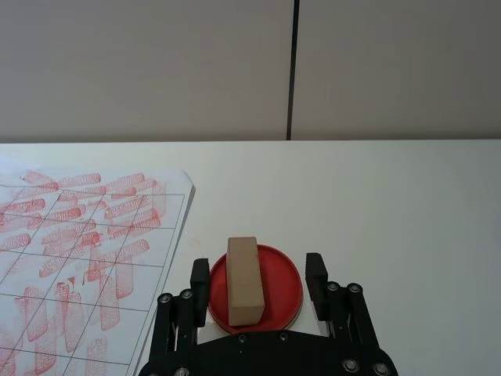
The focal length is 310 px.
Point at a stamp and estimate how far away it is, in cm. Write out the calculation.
Position in the image: (243, 277)
Edges: (242, 237), (247, 325)
Size in pixels = sqrt((247 - 242)**2 + (325 - 237)**2) = 88 px
Real size ~ 5.3 cm
Distance from the camera = focal length * real size / size in pixels = 310 * 5.3 / 88 = 18.7 cm
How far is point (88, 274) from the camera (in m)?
0.23
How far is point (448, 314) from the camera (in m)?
0.20
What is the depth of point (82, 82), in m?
0.29
